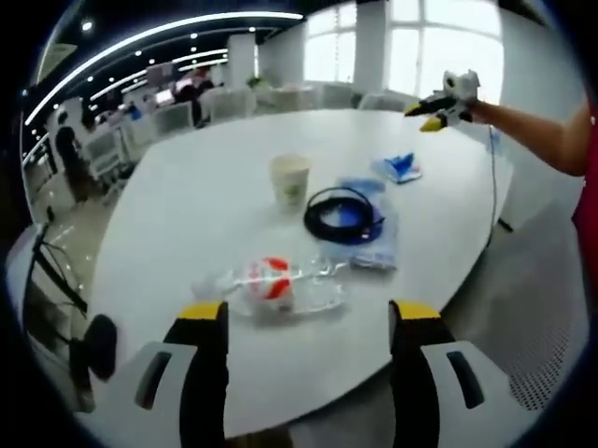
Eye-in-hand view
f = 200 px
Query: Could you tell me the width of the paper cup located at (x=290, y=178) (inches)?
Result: Probably around 2.3 inches.
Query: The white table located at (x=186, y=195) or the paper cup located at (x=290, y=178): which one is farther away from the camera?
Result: The white table is more distant.
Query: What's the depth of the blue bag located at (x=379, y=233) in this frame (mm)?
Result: Roughly 294 millimetres.
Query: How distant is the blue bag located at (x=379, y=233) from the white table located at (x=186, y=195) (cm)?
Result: About 40.5 centimetres apart.
